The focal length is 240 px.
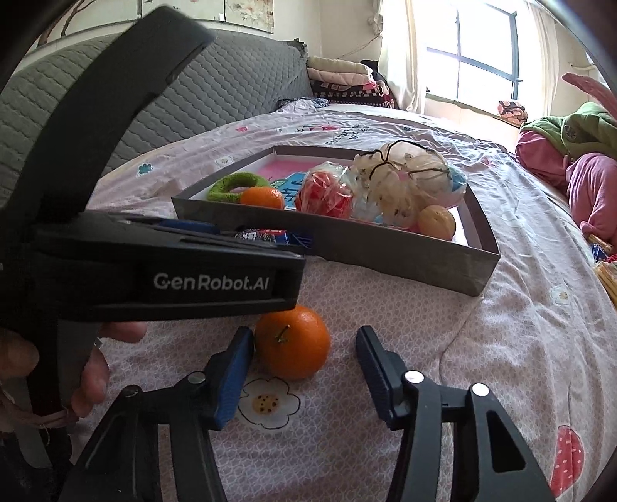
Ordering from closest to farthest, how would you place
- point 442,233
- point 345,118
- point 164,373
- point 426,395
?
point 426,395, point 164,373, point 442,233, point 345,118

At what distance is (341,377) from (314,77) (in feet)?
6.782

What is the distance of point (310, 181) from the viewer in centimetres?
17.1

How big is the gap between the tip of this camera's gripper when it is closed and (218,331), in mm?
54

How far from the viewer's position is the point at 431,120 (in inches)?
40.36

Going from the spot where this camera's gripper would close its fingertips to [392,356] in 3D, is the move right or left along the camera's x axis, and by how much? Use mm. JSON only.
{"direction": "right", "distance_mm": 34}

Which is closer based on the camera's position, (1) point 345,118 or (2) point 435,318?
(2) point 435,318

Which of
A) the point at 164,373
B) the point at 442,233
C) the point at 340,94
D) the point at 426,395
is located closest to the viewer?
the point at 426,395

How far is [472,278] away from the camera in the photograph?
0.453 feet

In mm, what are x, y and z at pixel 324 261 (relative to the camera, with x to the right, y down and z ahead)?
(13, -7, 175)

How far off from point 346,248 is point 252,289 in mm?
109

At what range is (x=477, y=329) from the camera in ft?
0.390

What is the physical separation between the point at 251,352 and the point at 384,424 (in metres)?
0.073

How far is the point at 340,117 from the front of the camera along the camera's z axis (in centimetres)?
70.5

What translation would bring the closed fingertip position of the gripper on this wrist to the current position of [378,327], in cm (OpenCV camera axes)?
(4.1, -0.4, 0.1)

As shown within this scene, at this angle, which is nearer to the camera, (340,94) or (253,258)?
(253,258)

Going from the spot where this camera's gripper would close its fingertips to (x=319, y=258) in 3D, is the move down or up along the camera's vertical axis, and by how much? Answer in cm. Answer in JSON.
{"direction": "up", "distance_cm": 4.5}

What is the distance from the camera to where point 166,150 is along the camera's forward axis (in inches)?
21.11

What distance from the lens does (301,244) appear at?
16.1cm

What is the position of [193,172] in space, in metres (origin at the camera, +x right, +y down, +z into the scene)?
(-0.191, -0.165, 0.342)

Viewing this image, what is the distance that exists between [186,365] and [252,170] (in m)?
0.300

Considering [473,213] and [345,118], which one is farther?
[345,118]

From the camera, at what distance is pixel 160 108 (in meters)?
0.572

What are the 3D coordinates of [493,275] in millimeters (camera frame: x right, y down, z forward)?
(162, 4, 158)

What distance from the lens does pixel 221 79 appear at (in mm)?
761

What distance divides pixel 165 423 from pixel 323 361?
0.076m

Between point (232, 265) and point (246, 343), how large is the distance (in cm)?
5.2
